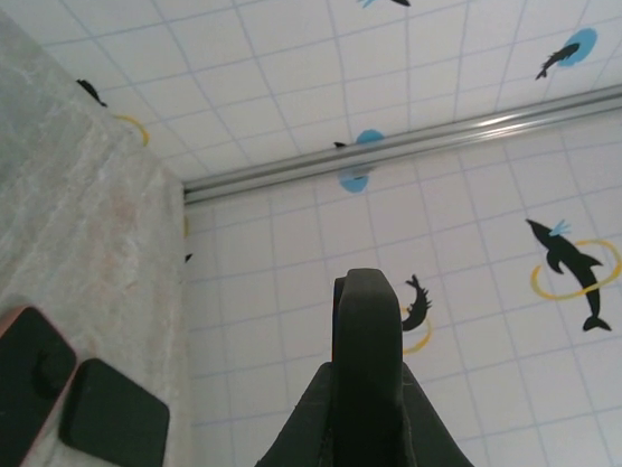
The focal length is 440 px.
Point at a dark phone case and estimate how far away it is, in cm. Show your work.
Position in the image: (115, 421)
Edge pixels: (104, 458), (134, 382)
Size in the image = √((134 − 104)² + (458 − 382)²) = 82 px
Real size ≈ 7.2 cm
Distance = focal length × real size / size in the image = 440 × 7.2 / 82 = 38.6 cm
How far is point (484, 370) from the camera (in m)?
0.607
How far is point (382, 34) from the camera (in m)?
0.520
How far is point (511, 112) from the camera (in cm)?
70.5
